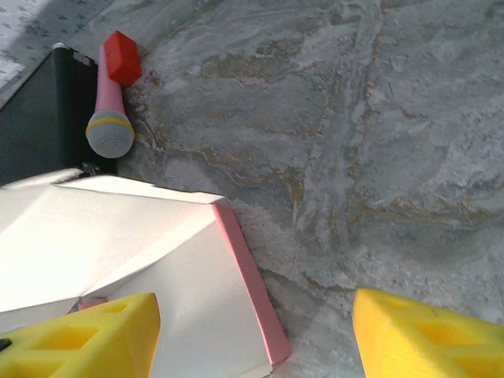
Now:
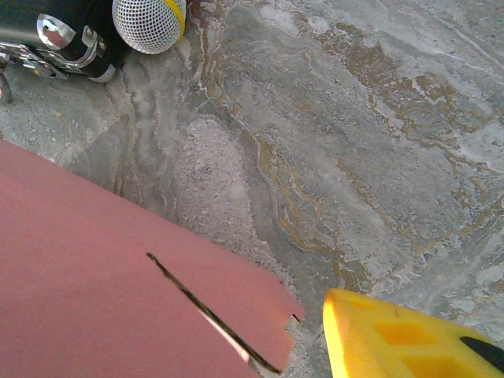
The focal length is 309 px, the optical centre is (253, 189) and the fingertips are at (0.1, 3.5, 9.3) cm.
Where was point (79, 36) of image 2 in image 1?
[82, 170]
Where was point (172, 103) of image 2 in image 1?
[150, 170]
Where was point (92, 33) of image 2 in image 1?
[88, 164]
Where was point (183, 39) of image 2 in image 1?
[138, 134]
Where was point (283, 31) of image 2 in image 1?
[181, 88]
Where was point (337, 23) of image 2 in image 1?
[202, 61]
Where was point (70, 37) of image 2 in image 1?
[77, 174]
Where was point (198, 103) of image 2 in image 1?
[162, 158]
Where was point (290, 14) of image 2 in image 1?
[179, 77]
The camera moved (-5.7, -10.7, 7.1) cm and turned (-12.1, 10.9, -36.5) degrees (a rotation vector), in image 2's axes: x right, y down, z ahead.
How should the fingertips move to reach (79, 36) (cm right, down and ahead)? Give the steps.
Same point in image 1: (82, 170)
Lens distortion: small
Without the rotation = (82, 170) rotated by (12.1, -10.9, 36.5) degrees = (61, -43)
Parallax in y = -43 - 36 = -79 px
Pixels from centre = -43 - 189 = -232 px
Depth = (focal length * move down - pixels from centre * move ahead) / parallax = (309 * (-10.7) - (-232) * 7.1) / (-79) = (-3306.3 - (-1647.2)) / (-79) = -1659.1 / (-79) = 21.0 cm
Right of the camera = (x - centre x) * depth / focal length = (79 - 253) * 21.0 / 309 = -11.8 cm
Down from the camera = (y - centre y) * depth / focal length = (36 - 189) * 21.0 / 309 = -10.4 cm
From the fingertips = (right, down, depth) - fingertips = (-11.8, -10.4, 21.0) - (0.1, 3.5, 9.3) = (-11.9, -13.9, 11.7) cm
If I closed now, would that point be between the fingertips? no
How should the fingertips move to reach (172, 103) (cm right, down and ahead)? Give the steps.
Same point in image 1: (150, 170)
Lens distortion: small
Without the rotation = (150, 170) rotated by (12.1, -10.9, 36.5) degrees = (134, 16)
Parallax in y = 16 - 103 = -87 px
Pixels from centre = 16 - 189 = -173 px
Depth = (focal length * move down - pixels from centre * move ahead) / parallax = (309 * (-10.7) - (-173) * 7.1) / (-87) = (-3306.3 - (-1228.3)) / (-87) = -2078 / (-87) = 23.9 cm
Right of the camera = (x - centre x) * depth / focal length = (172 - 253) * 23.9 / 309 = -6.3 cm
Down from the camera = (y - centre y) * depth / focal length = (103 - 189) * 23.9 / 309 = -6.7 cm
From the fingertips = (right, down, depth) - fingertips = (-6.3, -6.7, 23.9) - (0.1, 3.5, 9.3) = (-6.4, -10.2, 14.6) cm
If I closed now, would that point be between the fingertips? no
